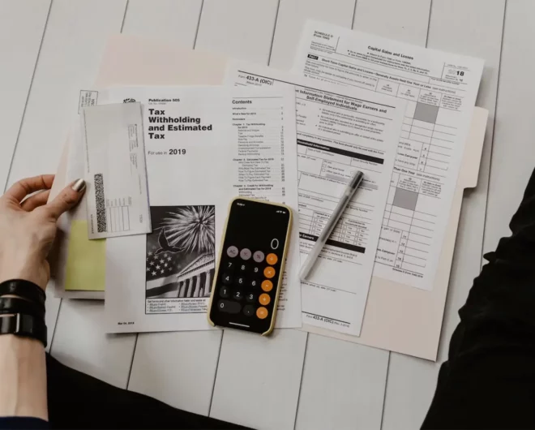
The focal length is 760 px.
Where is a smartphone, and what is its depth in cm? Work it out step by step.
Position in the image: (250, 265)
Endpoints: (239, 328), (263, 202)
Apparent size = √((263 − 239)² + (328 − 202)²) = 128 px
Physical size ≈ 14.3 cm
Depth = focal length × physical size ÷ apparent size = 760 × 14.3 ÷ 128 = 84.9 cm
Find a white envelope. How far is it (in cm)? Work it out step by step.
Position in the image: (114, 169)
Endpoints: (111, 105), (117, 236)
Apparent size = √((117 − 111)² + (236 − 105)²) = 131 px
Physical size ≈ 14.9 cm
Depth = focal length × physical size ÷ apparent size = 760 × 14.9 ÷ 131 = 86.4 cm
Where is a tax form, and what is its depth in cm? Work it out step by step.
Position in the image: (327, 177)
Endpoints: (327, 84), (352, 333)
Apparent size = √((352 − 327)² + (333 − 84)²) = 250 px
Physical size ≈ 28.5 cm
Depth = focal length × physical size ÷ apparent size = 760 × 28.5 ÷ 250 = 86.6 cm
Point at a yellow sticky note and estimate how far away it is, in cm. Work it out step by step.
Position in the image: (85, 260)
Endpoints: (81, 220), (87, 290)
Apparent size = √((87 − 81)² + (290 − 220)²) = 70 px
Physical size ≈ 7.9 cm
Depth = focal length × physical size ÷ apparent size = 760 × 7.9 ÷ 70 = 85.8 cm
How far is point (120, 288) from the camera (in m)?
0.845
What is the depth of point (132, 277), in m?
0.847
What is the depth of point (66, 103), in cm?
89.4
